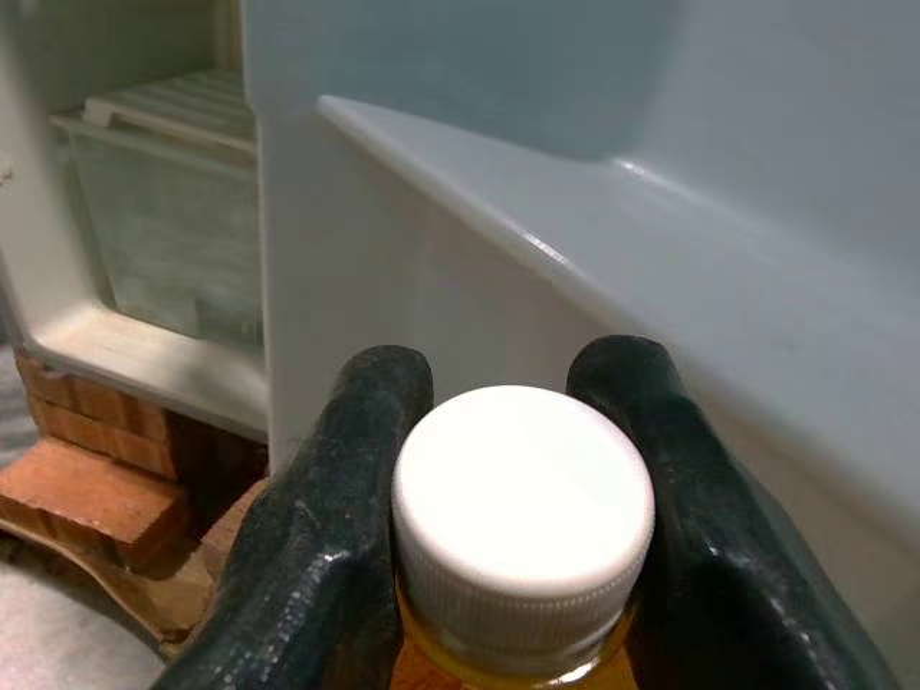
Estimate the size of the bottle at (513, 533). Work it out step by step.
Real size ≈ 3.2 cm
Opposite edges: (471, 660), (560, 392)
Size in pixels = sqrt((560 - 471)^2 + (660 - 392)^2) = 282 px
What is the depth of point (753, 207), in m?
0.162
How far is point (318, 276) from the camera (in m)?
0.284
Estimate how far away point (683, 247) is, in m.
0.156
